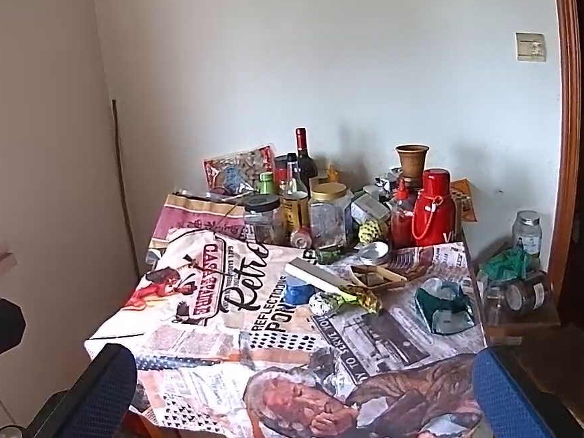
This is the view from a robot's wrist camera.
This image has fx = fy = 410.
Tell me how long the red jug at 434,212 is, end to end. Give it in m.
0.171m
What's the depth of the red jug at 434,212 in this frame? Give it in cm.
88.3cm
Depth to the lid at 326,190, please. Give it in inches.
39.2in
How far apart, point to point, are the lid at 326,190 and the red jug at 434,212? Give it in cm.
26.6cm
